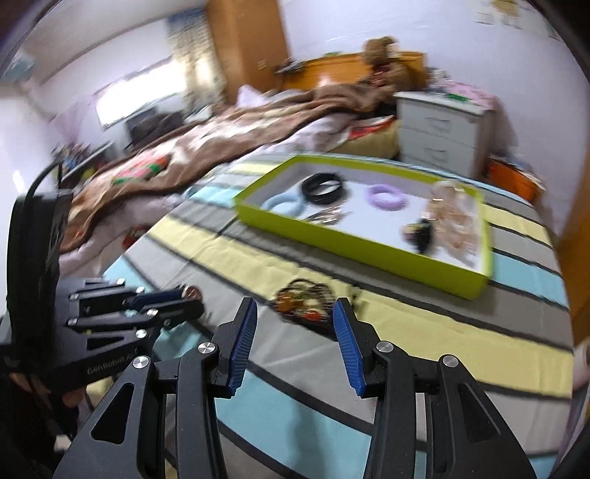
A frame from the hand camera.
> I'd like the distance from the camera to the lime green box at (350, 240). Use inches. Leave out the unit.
7.4
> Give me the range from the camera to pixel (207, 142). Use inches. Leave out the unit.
32.2
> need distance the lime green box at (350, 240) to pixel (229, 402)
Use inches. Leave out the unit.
6.3
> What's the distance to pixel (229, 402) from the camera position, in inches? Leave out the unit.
5.0
